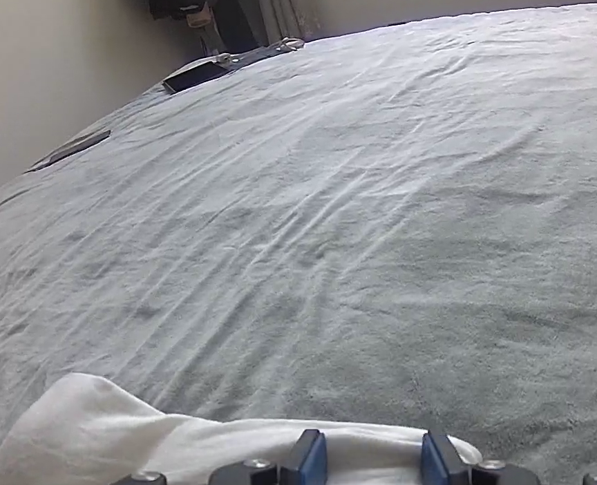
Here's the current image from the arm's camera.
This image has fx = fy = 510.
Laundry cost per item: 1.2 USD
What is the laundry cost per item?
1.2 USD
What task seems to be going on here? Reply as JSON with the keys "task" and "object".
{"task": "handling or folding fabric on a bed", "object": "white cloth"}
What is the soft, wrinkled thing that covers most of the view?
It is a sheet or blanket spread over what looks like a bed.
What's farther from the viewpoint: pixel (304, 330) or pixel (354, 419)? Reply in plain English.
In this photo, of pixel (304, 330) and pixel (354, 419), the more distant one is pixel (304, 330).
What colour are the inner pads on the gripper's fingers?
Dark blue
